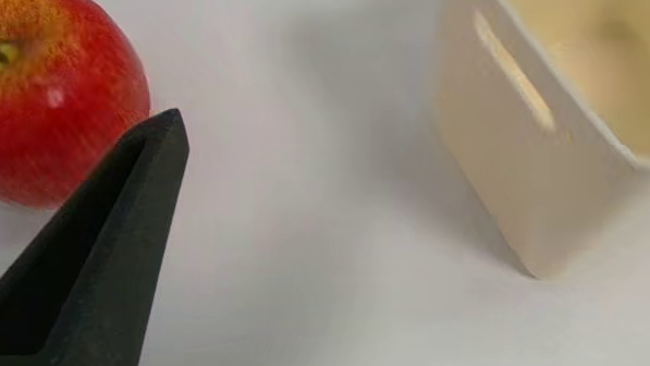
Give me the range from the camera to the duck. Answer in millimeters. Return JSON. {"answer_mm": null}
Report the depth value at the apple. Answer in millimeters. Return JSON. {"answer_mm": 236}
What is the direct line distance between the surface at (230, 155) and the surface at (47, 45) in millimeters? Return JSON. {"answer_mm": 85}
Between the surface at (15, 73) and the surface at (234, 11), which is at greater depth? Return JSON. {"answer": "surface at (234, 11)"}
